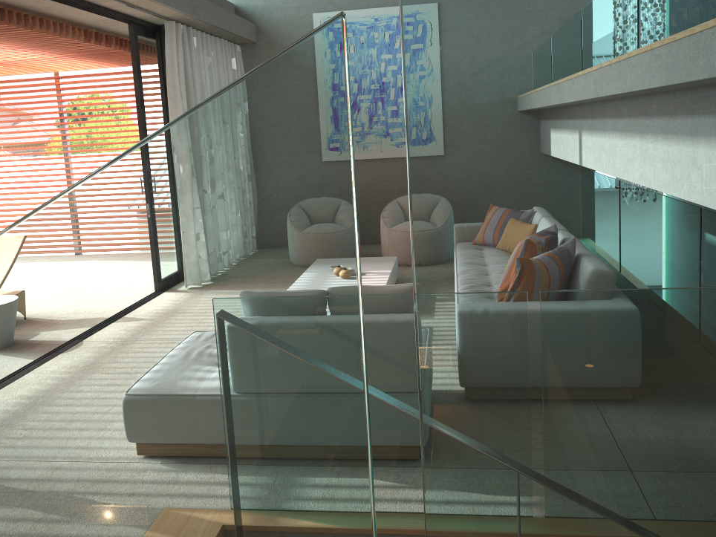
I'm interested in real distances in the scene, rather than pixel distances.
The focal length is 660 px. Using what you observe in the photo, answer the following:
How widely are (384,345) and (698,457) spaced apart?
227cm

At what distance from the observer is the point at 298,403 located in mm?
583

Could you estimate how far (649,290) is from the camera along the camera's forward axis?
1.71 feet

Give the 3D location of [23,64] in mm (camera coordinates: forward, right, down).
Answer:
(8497, -4426, -2696)

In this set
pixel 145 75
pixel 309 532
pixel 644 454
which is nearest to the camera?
pixel 644 454

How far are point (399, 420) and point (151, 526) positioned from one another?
2304mm

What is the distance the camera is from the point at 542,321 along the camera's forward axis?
1.76 ft

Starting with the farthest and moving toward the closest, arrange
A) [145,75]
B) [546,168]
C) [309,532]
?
1. [145,75]
2. [309,532]
3. [546,168]

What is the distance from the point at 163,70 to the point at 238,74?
1.84 m

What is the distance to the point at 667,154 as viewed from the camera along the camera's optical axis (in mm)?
496

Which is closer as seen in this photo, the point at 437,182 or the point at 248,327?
the point at 437,182

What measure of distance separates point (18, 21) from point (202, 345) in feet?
21.3

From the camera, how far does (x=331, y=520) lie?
1.98ft

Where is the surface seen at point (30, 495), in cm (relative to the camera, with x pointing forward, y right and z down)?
(64, -31, 21)

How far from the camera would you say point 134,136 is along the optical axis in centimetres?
966

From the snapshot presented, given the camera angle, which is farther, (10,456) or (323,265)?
(10,456)

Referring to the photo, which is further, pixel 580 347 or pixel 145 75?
pixel 145 75

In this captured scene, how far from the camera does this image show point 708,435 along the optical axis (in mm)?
539

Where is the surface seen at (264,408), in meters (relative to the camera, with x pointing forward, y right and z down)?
(0.59, -0.08, 0.12)

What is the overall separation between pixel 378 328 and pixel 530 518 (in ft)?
7.27

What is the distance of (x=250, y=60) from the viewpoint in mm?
9125

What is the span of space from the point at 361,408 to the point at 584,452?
7.4 inches

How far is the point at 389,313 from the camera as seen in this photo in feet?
9.09
